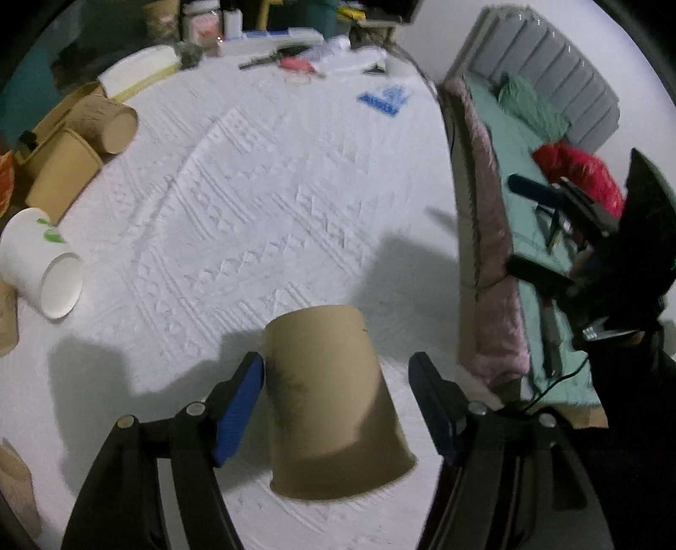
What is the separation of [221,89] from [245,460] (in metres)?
0.388

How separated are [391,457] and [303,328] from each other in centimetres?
6.6

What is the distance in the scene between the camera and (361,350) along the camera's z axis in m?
0.113

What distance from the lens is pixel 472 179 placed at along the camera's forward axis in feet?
3.001

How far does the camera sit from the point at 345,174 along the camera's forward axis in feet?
0.709

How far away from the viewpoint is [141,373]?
130 millimetres

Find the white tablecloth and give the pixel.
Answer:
(262,211)

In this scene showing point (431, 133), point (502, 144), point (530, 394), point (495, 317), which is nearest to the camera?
point (431, 133)

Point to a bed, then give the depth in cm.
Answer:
[540, 178], 89.7 cm

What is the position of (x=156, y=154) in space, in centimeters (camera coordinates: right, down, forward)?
(-17.7, -13.2, 18.7)

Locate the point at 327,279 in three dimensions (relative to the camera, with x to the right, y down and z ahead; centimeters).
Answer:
(-0.5, -0.6, 17.9)

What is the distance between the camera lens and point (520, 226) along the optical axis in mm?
671

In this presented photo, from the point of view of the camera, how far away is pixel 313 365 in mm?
104

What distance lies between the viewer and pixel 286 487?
8.0cm

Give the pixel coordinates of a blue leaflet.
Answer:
(382, 99)

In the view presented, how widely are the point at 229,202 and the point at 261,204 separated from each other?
27 mm

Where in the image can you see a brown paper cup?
(332, 398)

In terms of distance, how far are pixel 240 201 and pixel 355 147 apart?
12.8cm

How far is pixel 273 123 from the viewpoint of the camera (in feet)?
0.738

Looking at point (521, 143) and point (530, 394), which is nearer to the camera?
point (530, 394)

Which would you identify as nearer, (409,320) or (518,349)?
(409,320)

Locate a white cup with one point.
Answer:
(40, 262)
